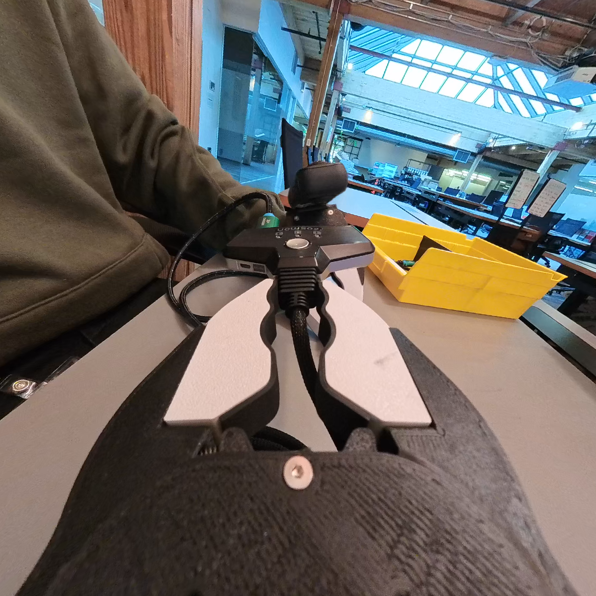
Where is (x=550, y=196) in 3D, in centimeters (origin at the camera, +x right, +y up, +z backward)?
(245.0, 98.0, -242.7)

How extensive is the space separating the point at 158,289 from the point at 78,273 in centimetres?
11.3

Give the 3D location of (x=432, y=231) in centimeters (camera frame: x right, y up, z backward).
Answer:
(31.0, 15.4, -57.8)

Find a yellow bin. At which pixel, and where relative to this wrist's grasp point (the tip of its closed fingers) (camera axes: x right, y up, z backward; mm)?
[451, 277], offset (245, 25, -254)

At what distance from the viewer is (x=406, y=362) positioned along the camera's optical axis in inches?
3.15

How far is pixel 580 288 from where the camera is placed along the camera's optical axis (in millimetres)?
1657

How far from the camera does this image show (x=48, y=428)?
14.9 centimetres

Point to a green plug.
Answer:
(269, 222)

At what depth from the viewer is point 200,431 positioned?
0.200ft

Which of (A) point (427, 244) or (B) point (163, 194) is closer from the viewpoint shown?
(B) point (163, 194)

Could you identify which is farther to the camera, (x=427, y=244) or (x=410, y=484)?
(x=427, y=244)

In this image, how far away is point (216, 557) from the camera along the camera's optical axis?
0.040 meters

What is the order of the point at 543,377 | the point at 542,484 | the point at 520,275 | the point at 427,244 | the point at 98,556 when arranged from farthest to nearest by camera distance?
the point at 427,244 > the point at 520,275 > the point at 543,377 > the point at 542,484 > the point at 98,556

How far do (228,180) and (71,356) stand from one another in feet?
0.925

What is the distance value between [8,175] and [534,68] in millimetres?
6494

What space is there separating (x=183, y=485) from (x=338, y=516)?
0.030 m

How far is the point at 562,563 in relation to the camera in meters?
0.154

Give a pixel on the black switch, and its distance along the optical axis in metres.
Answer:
(300,248), 0.157 metres

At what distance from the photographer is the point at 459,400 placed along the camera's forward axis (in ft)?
0.224

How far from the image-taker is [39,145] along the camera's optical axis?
0.663 feet
